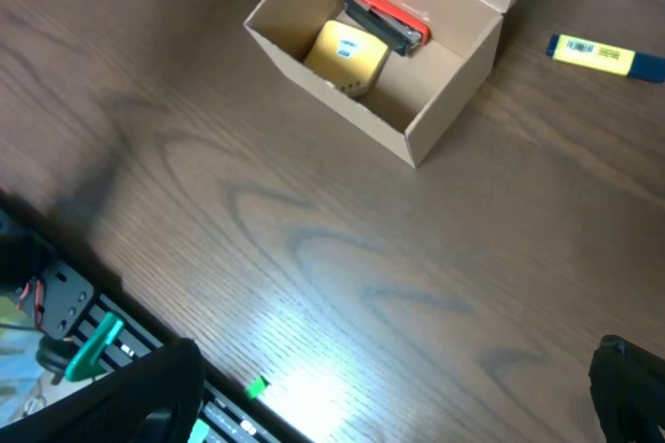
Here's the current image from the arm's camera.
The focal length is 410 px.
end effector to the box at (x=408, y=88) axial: 15.3 inches.
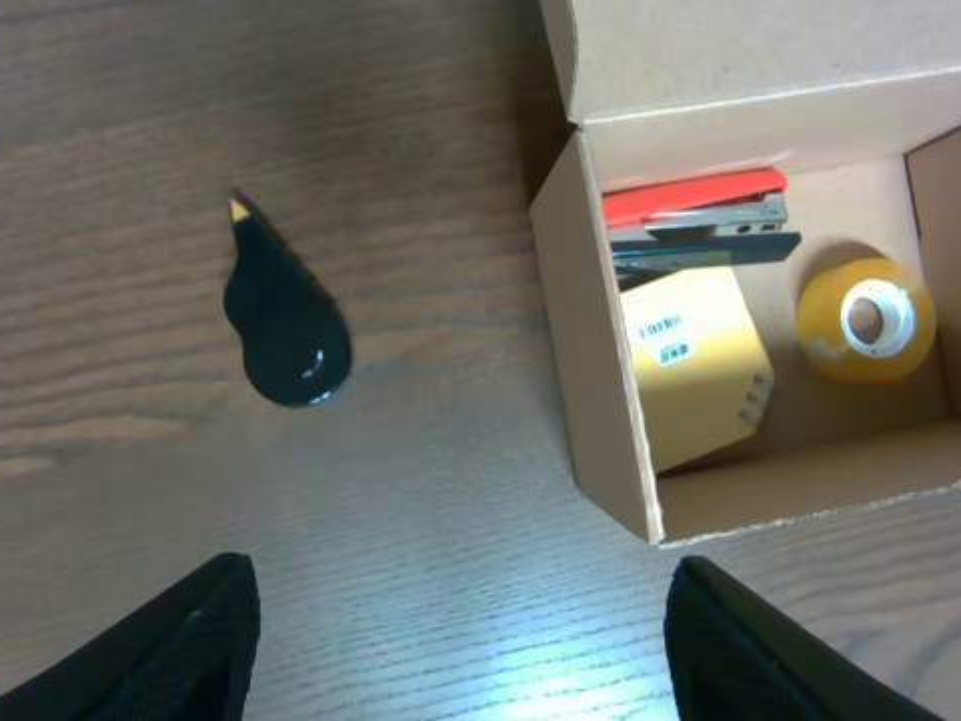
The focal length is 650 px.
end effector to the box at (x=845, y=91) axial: 6.5 inches.
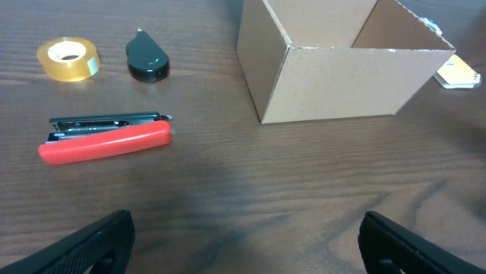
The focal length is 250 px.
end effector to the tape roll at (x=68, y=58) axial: 8.2 inches.
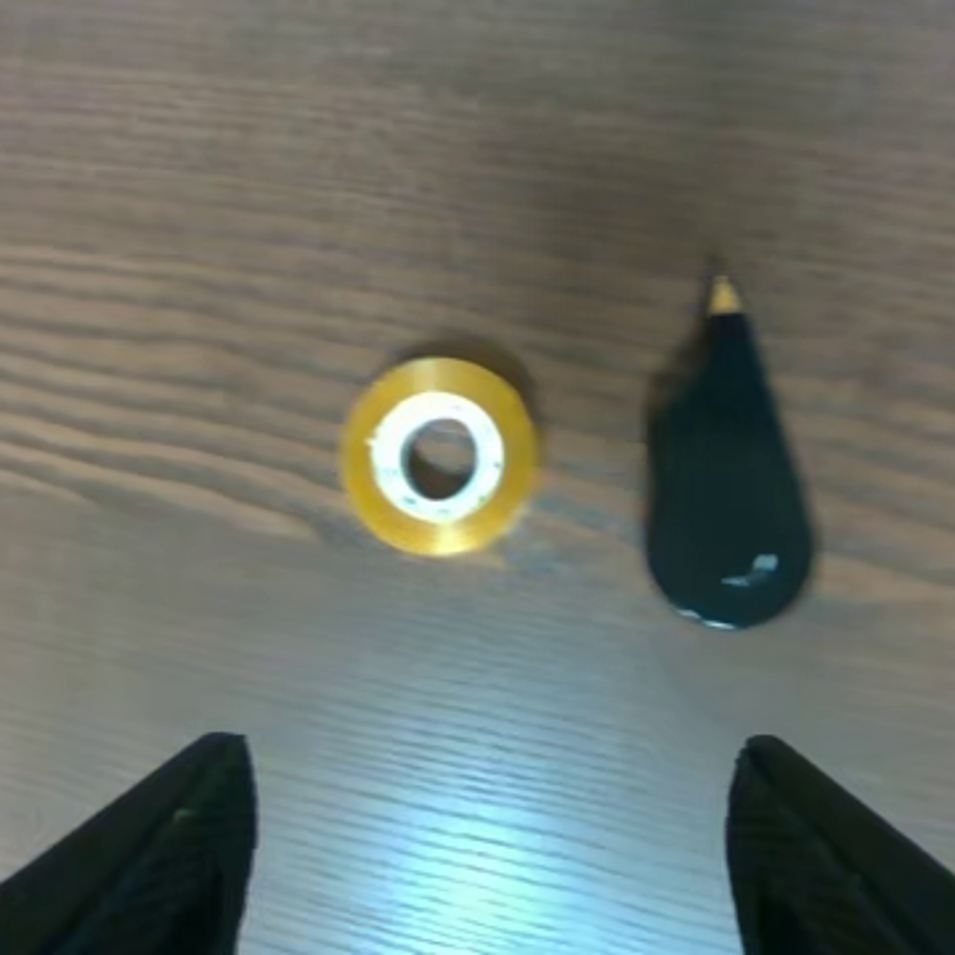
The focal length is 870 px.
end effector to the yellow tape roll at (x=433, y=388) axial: 6.2 inches.
